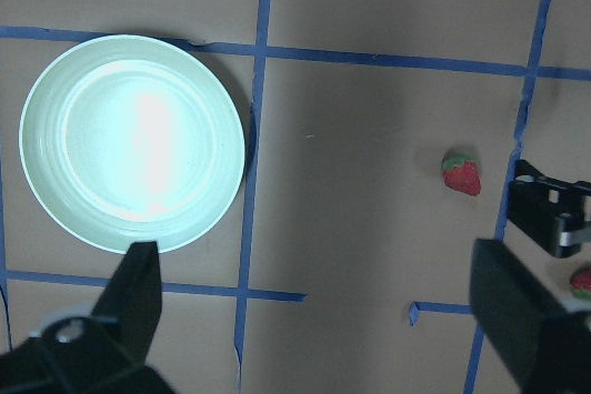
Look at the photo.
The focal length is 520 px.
### I'm aiming for the strawberry at (x=459, y=168): left or right from here?
right

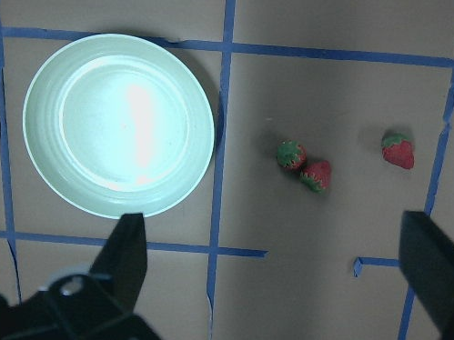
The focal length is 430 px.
### I'm aiming for the strawberry at (x=396, y=145): left or right from here?
right

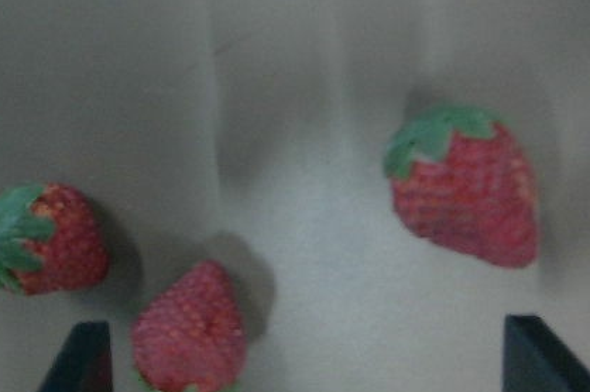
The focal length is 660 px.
### I'm aiming for the strawberry at (x=459, y=174): left or right from here?
right

